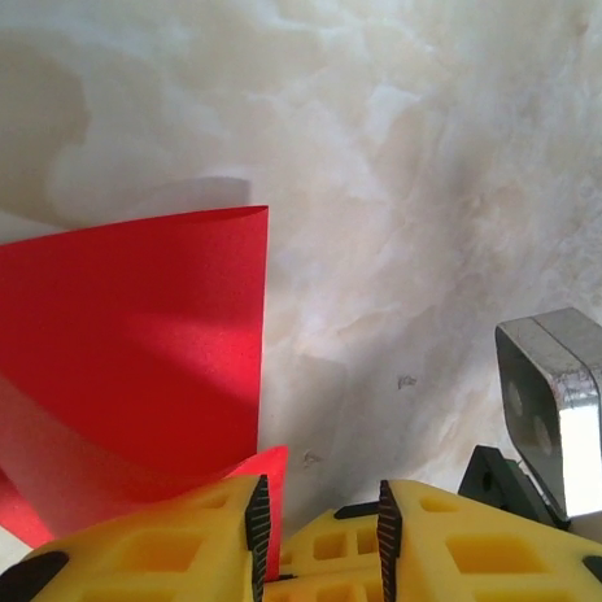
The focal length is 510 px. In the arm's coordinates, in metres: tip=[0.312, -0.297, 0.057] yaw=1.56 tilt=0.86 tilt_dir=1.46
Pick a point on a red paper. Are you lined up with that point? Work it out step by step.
Red paper: pixel (94, 392)
Spot straight below the gripper: (200, 412)
Offset right in the picture: about -0.020 m
Offset up in the picture: about 0.017 m
Picture right, in the arm's axes = (cos(yaw), sin(yaw)) = (cos(1.56), sin(1.56)) = (0.011, 1.000)
Picture up, in the arm's axes = (-sin(yaw), cos(yaw)) = (-1.000, 0.011)
Move = offset right * picture right + offset up * picture up = -0.020 * (0.011, 1.000) + 0.017 * (-1.000, 0.011) = (-0.017, -0.020) m
Goal = tip + move = (0.312, -0.297) + (-0.017, -0.020) = (0.295, -0.317) m
Distance to move = sqrt((-0.017)^2 + (-0.020)^2) = 0.026 m
Lined up (within 0.02 m)? 0.026 >= 0.02, so no
